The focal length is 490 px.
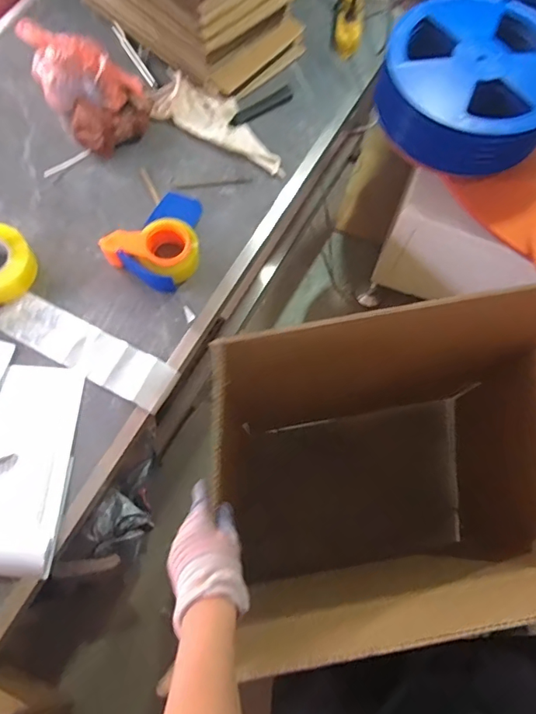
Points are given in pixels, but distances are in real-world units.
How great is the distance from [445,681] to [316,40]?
3.992ft

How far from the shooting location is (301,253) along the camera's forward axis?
4.462 ft

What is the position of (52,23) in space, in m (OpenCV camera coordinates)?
(-0.506, -0.783, 1.143)

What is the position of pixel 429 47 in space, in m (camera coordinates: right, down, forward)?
(0.284, -0.546, 0.860)

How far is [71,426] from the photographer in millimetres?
800

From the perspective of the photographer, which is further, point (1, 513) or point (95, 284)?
point (95, 284)

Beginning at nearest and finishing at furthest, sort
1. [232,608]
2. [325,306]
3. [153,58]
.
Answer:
[232,608] → [153,58] → [325,306]

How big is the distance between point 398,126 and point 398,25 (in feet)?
0.577

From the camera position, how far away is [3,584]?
71.4 cm

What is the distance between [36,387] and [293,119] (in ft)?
2.399

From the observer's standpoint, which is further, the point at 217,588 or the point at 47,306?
the point at 47,306

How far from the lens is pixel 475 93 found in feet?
2.690

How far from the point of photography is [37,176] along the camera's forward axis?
3.162 ft

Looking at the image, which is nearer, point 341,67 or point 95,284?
point 95,284

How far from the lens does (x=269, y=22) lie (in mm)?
988

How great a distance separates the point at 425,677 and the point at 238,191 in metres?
0.827

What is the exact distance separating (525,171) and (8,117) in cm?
106.7

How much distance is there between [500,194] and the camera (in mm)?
1000

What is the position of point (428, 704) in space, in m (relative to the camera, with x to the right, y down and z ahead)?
(0.178, 0.385, 0.540)

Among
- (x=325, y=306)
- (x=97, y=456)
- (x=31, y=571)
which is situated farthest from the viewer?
(x=325, y=306)

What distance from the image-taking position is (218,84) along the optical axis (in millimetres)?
968

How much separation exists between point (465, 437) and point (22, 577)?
97.7 cm

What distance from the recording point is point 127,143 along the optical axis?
3.161 ft
